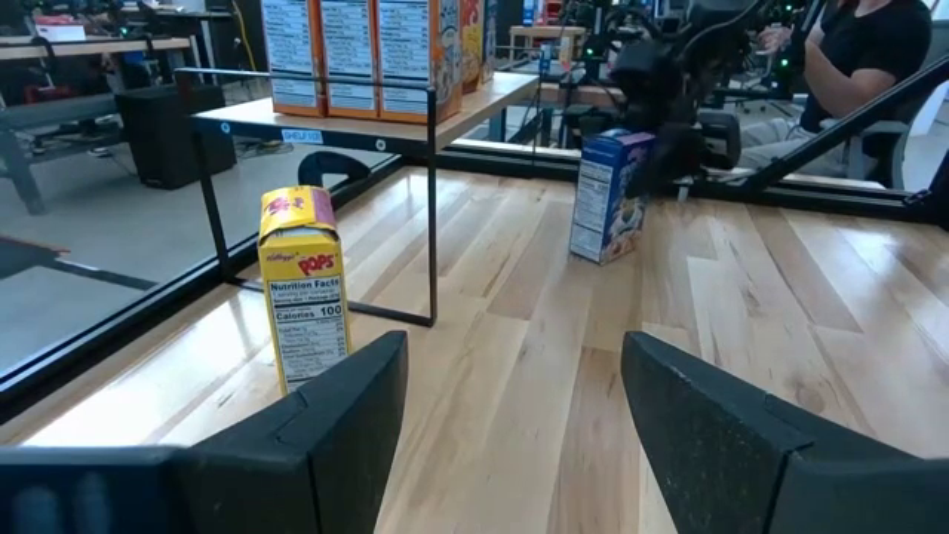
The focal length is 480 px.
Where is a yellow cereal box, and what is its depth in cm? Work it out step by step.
Pixel: (298, 246)
Edges: (266, 294), (343, 281)
Size in the image = √((343 − 266)² + (294 − 281)²) = 78 px
Actual size ≈ 4.0 cm
Depth = focal length × actual size ÷ size in the image = 480 × 4.0 ÷ 78 = 24.6 cm
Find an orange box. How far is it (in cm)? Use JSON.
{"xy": [420, 22], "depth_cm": 31.9}
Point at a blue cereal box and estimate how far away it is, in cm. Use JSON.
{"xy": [608, 214], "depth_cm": 45.7}
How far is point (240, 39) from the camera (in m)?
3.609
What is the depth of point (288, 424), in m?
0.063
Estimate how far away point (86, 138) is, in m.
3.357
